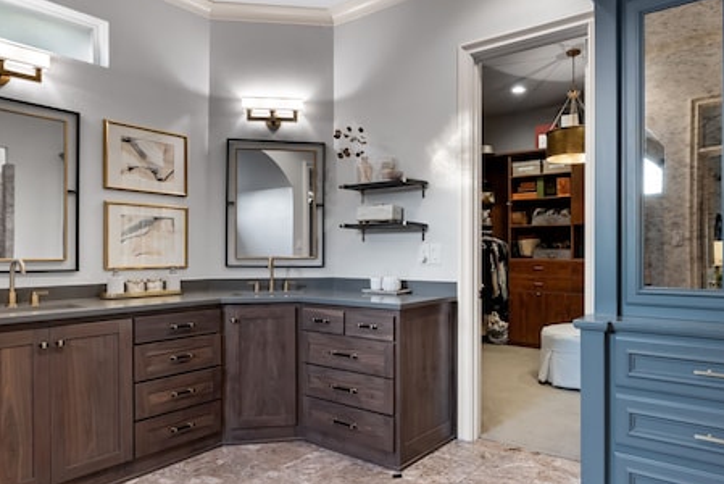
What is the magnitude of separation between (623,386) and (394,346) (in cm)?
119

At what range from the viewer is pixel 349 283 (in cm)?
371

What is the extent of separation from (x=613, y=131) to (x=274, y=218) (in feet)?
7.99

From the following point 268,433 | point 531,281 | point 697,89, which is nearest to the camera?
point 697,89

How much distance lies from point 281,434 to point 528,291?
370cm

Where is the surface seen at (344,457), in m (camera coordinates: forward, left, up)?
(2.94, 0.09, -1.27)

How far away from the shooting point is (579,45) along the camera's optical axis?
159 inches

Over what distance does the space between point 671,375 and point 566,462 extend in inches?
44.0

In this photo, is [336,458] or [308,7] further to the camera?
[308,7]

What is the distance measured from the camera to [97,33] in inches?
133

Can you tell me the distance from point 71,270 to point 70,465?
114 cm

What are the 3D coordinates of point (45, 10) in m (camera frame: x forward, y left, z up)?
(3.17, 1.80, 1.34)

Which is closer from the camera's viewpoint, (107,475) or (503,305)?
(107,475)

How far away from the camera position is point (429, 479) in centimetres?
258

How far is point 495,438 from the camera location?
3.09 meters

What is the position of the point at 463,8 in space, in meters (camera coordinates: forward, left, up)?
(3.17, -0.66, 1.49)

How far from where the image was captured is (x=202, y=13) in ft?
12.4

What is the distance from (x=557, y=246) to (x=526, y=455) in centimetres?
374

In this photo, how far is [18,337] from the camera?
7.94 ft

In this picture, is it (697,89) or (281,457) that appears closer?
(697,89)

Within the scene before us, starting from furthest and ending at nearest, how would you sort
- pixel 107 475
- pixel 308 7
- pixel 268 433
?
pixel 308 7, pixel 268 433, pixel 107 475

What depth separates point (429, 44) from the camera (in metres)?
3.32

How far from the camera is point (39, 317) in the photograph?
2.46m
